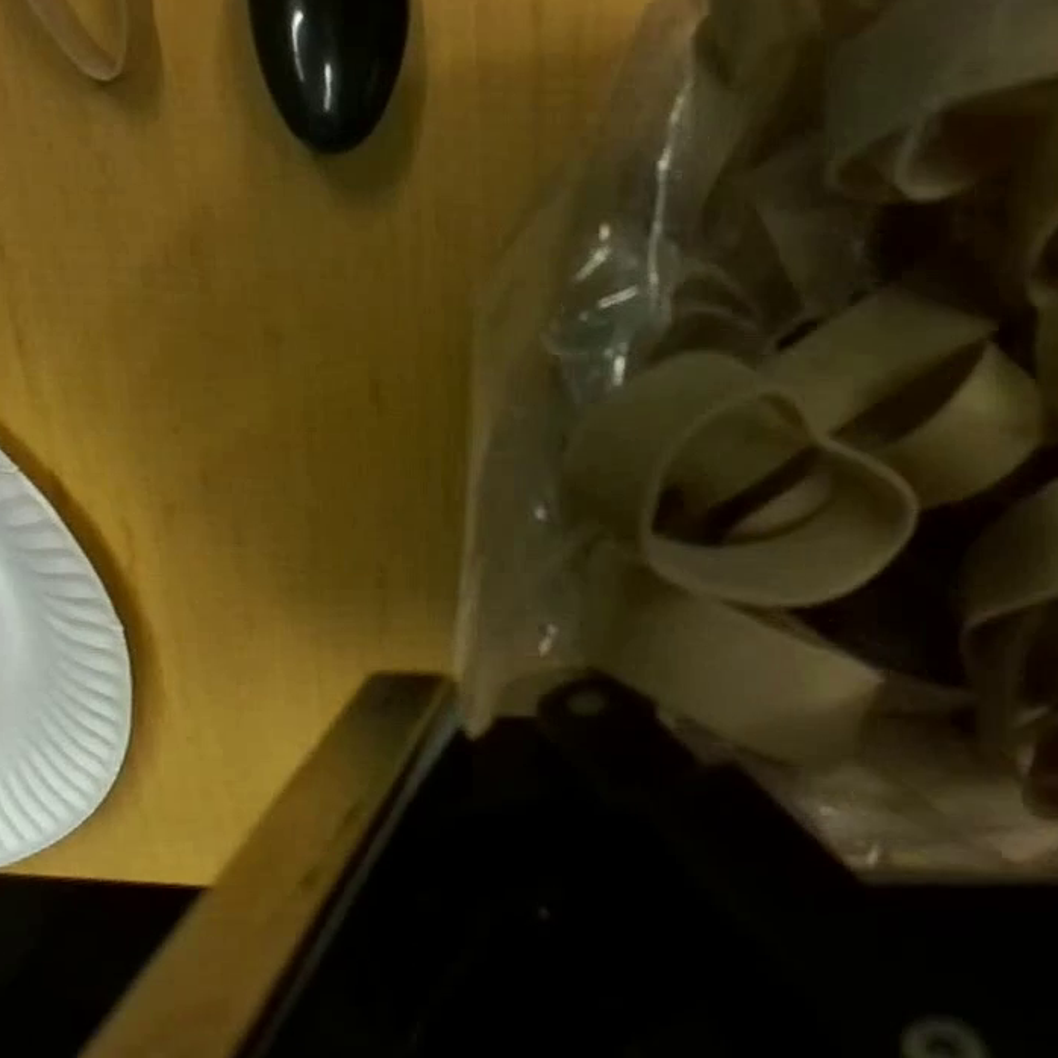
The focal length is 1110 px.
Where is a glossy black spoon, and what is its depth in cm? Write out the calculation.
Position in the image: (329, 9)
Endpoints: (258, 59), (402, 59)
Apparent size = 402 - 258 = 144 px
Real size ≈ 3.1 cm
Distance from the camera = focal length · real size / apparent size = 1110 · 3.1 / 144 = 23.9 cm
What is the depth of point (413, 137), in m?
0.26
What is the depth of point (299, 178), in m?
0.27
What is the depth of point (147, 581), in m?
0.33
